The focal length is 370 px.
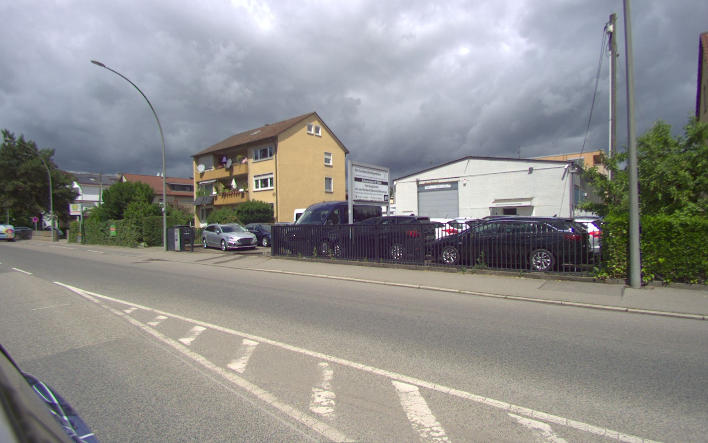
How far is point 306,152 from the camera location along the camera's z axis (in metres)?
36.4

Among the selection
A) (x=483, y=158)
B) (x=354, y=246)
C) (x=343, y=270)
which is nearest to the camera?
(x=343, y=270)

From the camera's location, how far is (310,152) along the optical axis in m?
36.9

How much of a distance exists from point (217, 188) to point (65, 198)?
2381 cm

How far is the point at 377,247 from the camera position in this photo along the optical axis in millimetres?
12317

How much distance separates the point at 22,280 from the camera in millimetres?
10485

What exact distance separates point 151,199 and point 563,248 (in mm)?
28245

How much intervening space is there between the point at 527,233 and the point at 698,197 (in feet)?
11.4

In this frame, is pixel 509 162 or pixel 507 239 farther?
pixel 509 162

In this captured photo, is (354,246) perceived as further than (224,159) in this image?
No

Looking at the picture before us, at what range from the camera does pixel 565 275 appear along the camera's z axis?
9.15m

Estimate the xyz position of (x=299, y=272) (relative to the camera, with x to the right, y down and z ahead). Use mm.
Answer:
(-1563, 1627, 11710)

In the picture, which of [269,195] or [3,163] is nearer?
[269,195]

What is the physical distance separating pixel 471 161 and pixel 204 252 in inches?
879

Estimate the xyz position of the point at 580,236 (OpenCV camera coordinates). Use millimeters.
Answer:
(5974, 413, 9479)

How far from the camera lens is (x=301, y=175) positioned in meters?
35.8

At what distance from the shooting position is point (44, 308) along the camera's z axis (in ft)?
22.2

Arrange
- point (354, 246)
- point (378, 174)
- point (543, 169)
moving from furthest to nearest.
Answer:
point (543, 169)
point (378, 174)
point (354, 246)

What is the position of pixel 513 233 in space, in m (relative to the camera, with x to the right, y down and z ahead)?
(4.37, 0.35, 9.73)

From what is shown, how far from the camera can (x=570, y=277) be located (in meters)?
8.75

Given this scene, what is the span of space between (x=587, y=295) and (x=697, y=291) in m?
2.03

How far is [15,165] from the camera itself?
143ft

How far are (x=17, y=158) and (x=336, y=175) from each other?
38687 mm
